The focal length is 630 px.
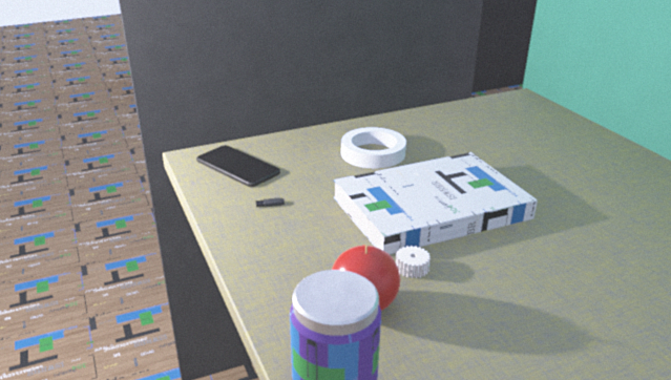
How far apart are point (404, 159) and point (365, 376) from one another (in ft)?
1.858

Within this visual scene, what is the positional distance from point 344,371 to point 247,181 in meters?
0.498

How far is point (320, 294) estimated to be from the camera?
1.736ft

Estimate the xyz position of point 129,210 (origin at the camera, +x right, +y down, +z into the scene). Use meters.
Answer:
(-0.778, 0.077, 2.348)

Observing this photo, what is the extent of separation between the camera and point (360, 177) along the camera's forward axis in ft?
3.063

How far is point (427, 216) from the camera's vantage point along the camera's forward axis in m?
0.841

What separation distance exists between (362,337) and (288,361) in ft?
0.542

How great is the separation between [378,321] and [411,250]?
273 mm

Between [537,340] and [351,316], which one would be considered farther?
[537,340]

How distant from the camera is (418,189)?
905mm

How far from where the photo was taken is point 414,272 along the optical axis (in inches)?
30.42

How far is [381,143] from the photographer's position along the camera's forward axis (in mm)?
1100

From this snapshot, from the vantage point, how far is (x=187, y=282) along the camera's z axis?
4.826ft

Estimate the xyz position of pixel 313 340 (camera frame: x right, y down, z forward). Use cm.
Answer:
(-1.8, 12.3, 50.9)

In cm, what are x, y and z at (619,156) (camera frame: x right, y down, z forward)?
(46.9, -5.5, 106.6)

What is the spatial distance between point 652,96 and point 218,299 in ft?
3.364

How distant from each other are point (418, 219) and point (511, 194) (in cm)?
15.3

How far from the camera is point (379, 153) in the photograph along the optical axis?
3.339 ft

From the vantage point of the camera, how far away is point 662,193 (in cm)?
96.1
